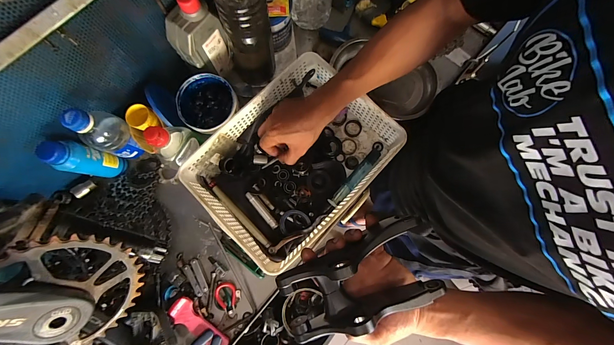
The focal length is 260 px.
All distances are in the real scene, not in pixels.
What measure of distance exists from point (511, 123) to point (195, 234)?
510 millimetres

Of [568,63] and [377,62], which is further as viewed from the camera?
[377,62]

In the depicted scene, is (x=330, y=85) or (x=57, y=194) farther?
(x=57, y=194)

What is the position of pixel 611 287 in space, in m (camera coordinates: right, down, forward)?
(0.210, 0.079, 0.181)

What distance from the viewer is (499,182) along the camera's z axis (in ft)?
0.83

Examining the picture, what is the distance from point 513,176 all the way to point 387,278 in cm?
18.9

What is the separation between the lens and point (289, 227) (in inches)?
19.21

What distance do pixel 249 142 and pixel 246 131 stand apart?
0.073 ft

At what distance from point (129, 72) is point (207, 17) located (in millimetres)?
161

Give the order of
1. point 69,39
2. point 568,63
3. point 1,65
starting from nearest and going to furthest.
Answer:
point 568,63
point 1,65
point 69,39

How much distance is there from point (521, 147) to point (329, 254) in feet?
0.70

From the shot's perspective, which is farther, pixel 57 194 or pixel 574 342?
pixel 57 194

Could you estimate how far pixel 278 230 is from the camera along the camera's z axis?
19.14 inches

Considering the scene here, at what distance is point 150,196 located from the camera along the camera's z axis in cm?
50.4

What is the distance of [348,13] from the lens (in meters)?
0.59

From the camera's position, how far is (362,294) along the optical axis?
0.33 m

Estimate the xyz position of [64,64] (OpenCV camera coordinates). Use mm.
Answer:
(-327, -146, 354)

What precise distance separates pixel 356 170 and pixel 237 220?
0.792 ft

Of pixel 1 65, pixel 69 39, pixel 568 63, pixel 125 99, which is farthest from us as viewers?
pixel 125 99

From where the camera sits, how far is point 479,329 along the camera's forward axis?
317 mm

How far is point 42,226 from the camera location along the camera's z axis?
0.24 m

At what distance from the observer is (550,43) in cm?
18.6

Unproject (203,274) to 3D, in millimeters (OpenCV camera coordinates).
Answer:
(-192, 190, 488)
